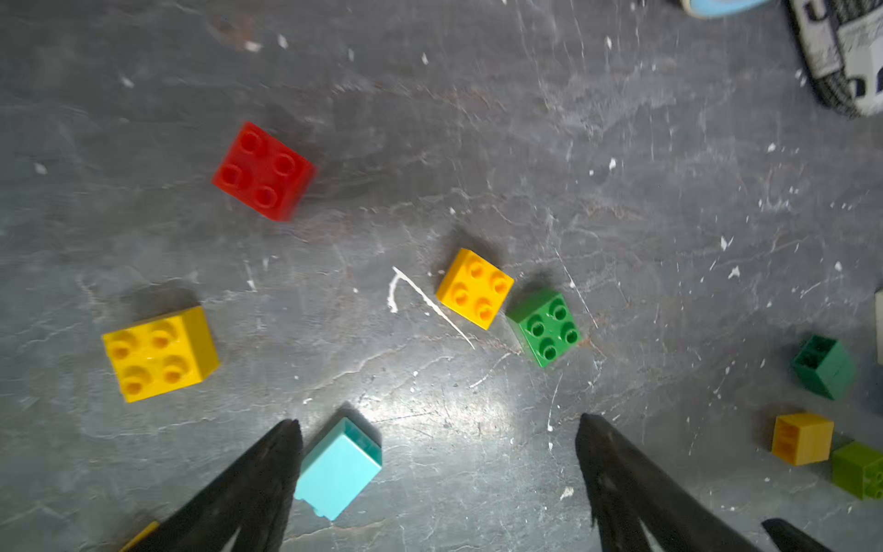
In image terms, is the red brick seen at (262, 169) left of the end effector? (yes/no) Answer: yes
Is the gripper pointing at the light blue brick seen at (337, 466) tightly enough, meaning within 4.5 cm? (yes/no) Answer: no
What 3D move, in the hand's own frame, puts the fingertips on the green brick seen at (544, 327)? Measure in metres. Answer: 0.060 m to the right, then 0.023 m down, then 0.082 m forward
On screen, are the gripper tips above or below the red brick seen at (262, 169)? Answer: below
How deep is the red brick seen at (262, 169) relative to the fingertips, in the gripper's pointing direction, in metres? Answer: 0.083 m
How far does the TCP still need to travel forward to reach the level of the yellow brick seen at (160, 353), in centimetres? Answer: 4.7 cm
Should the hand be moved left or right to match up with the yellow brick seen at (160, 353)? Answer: left
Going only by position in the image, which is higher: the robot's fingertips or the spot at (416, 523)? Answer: the robot's fingertips
